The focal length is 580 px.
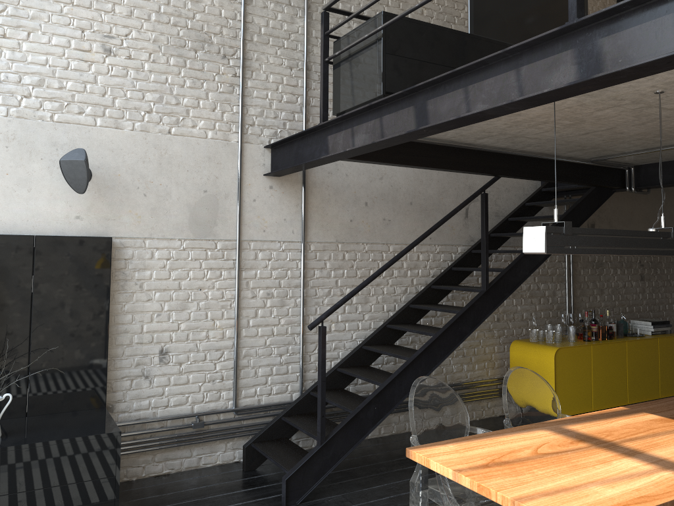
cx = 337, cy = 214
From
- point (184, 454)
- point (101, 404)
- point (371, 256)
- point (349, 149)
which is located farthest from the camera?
point (371, 256)

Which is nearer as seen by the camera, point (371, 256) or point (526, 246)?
point (526, 246)

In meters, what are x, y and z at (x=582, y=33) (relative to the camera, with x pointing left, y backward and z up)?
(-0.94, -2.23, 0.69)

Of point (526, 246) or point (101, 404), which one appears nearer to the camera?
point (526, 246)

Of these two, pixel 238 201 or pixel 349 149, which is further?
pixel 238 201

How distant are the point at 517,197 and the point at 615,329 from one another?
5.54 ft

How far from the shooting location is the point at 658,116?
3.56 meters

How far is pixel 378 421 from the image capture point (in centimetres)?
412

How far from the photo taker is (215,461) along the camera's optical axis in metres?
4.45

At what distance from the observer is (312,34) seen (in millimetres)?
5085

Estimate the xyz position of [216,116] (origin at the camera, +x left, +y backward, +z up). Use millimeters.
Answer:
(950, -4605, 780)

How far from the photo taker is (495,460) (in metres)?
2.52

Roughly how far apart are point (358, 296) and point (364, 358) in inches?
22.1

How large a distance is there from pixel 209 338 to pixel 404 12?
2786mm

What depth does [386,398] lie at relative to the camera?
4.16 m

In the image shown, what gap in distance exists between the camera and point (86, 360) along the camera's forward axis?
3.95m

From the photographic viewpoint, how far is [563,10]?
4711 mm

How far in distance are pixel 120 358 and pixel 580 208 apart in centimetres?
409

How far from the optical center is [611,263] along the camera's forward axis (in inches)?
273

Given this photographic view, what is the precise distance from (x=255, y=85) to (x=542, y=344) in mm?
3614

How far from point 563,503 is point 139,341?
10.2 ft

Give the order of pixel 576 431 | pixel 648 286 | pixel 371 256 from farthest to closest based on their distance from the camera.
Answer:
pixel 648 286
pixel 371 256
pixel 576 431

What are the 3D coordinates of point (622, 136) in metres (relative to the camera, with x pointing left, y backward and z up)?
(-2.04, -4.15, 0.56)
